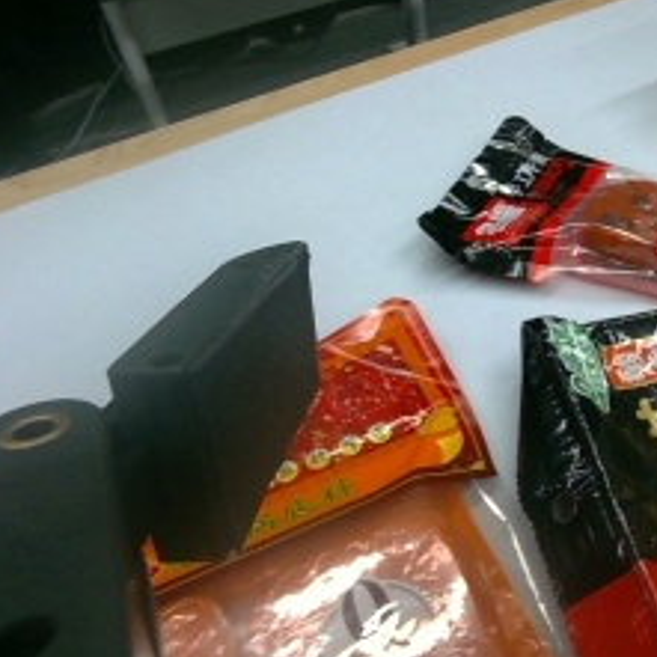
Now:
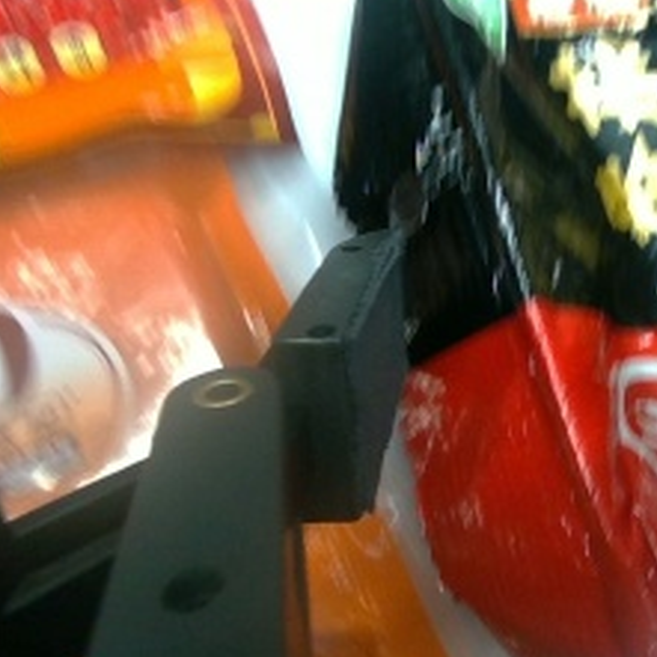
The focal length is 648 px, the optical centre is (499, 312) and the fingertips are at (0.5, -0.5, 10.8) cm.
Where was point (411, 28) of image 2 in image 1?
[557, 409]
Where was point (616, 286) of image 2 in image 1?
out of view
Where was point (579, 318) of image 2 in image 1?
out of view
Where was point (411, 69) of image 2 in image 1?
[558, 428]
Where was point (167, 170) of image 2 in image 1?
[431, 494]
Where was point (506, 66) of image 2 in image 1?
[610, 414]
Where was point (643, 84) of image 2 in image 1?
out of view
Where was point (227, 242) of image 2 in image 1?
[466, 532]
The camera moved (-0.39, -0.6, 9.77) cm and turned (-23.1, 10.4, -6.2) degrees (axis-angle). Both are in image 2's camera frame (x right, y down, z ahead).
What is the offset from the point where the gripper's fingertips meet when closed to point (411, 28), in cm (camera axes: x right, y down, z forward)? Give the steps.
Same point in image 1: (557, 409)
Lens distortion: small
Without the rotation = (557, 409) rotated by (23.1, -10.4, 6.2) degrees = (441, 142)
Shift in y = 142 - 28 = 114 px
Pixels from centre = 142 - 312 = -170 px
Depth = (focal length * move down - pixels from centre * move ahead) / shift = (648 * (-0.6) - (-170) * 9.77) / 114 = (-388.8 - (-1660.9)) / 114 = 1272.1 / 114 = 11.2 cm
Right of the camera = (x - centre x) * depth / focal length = (411 - 499) * 11.2 / 648 = -1.5 cm
Down from the camera = (y - centre y) * depth / focal length = (28 - 312) * 11.2 / 648 = -4.9 cm
Offset = (right, down, depth) - fingertips = (-1.5, -4.9, 11.2) - (0.5, -0.5, 10.8) = (-2.0, -4.4, 0.4) cm
Between the fingers? no
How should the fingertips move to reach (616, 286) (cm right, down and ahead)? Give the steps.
Same point in image 1: out of view, so can't triangulate
Depth ≈ 11.4 cm
Right of the camera = (x - centre x) * depth / focal length = (616 - 499) * 11.4 / 648 = 2.1 cm
Down from the camera = (y - centre y) * depth / focal length = (286 - 312) * 11.4 / 648 = -0.5 cm
Offset = (right, down, depth) - fingertips = (2.1, -0.5, 11.4) - (0.5, -0.5, 10.8) = (1.6, 0.0, 0.6) cm
Between the fingers? maybe
